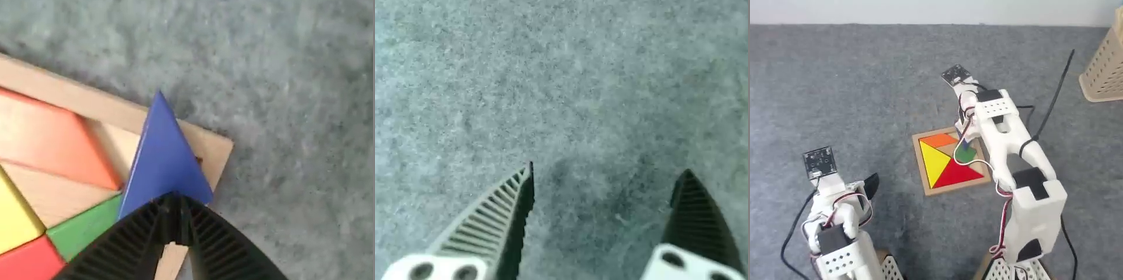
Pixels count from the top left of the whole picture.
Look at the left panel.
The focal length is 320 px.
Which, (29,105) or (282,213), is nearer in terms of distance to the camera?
(29,105)

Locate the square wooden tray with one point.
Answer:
(72, 89)

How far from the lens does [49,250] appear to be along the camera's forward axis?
140 millimetres

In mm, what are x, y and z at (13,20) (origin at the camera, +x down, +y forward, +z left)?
(-46, 126, 67)

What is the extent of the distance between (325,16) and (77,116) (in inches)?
4.21

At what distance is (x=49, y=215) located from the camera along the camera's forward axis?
141 millimetres

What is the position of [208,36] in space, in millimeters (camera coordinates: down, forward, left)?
(-42, 130, -9)

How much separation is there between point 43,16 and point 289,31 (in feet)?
0.317

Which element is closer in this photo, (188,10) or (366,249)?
(188,10)

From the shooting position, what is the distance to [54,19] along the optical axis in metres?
0.126

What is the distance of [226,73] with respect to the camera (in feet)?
0.440

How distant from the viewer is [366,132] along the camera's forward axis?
144mm

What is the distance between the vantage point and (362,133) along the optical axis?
0.144 metres

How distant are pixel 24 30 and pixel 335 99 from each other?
13.1 centimetres

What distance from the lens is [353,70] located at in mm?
136

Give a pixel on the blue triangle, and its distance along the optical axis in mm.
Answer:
(164, 159), 127 mm

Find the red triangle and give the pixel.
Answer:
[1, 279]

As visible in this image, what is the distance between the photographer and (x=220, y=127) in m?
0.141

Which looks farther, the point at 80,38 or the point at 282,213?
the point at 282,213

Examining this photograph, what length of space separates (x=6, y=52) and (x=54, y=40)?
0.065 ft
